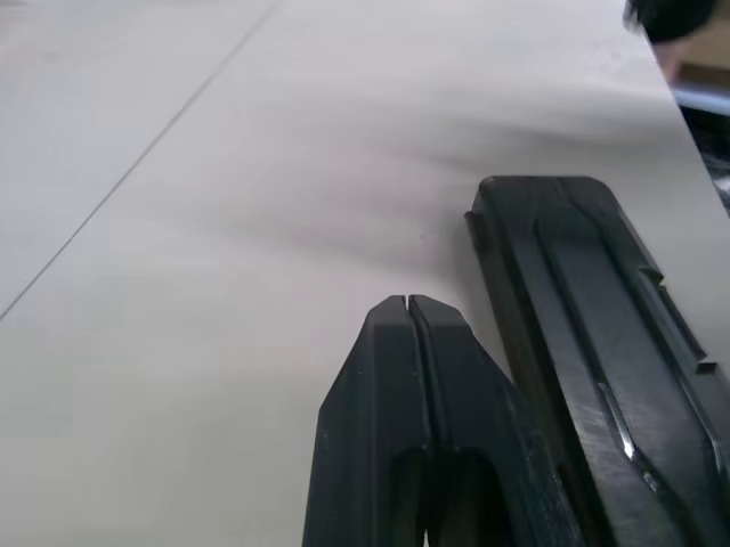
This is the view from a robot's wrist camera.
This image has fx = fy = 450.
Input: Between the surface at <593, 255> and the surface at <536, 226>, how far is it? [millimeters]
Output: Straight line: 30 millimeters.
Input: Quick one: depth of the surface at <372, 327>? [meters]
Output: It's about 0.074 meters away.
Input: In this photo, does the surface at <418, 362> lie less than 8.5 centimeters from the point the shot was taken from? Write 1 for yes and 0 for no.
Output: 1
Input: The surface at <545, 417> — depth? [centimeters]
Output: 17.0 centimeters, roughly.
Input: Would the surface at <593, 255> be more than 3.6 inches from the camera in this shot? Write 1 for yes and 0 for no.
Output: 1
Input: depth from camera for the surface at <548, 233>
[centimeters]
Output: About 22.2 centimeters.
